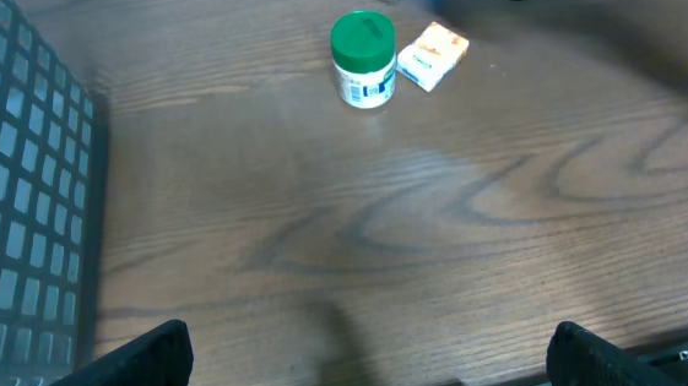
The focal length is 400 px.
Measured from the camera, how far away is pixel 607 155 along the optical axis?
408 mm

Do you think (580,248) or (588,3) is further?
(588,3)

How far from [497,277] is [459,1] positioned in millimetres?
367

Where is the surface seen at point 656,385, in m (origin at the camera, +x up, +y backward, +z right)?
(-0.031, -0.059, 0.050)

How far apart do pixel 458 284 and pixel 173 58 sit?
1.457 ft

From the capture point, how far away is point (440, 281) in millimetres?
370

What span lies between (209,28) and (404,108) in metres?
0.288

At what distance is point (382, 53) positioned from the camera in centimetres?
38.8

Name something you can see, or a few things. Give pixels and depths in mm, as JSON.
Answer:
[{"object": "orange box", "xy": [433, 55], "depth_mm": 451}, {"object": "basket", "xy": [19, 202], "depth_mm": 305}, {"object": "green-capped jar", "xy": [364, 56], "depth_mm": 385}]

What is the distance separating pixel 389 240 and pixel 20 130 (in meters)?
0.320

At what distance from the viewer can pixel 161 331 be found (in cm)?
8.7

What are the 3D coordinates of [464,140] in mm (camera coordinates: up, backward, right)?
(58, -432, 132)

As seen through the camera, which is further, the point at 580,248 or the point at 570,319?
the point at 580,248

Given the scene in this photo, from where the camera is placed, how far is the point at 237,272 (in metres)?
0.392

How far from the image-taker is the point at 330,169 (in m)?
0.432

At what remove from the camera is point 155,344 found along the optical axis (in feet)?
0.273

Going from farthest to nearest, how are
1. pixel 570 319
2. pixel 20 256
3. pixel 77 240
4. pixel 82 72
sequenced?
pixel 82 72 > pixel 77 240 > pixel 570 319 > pixel 20 256

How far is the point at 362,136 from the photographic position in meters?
0.446
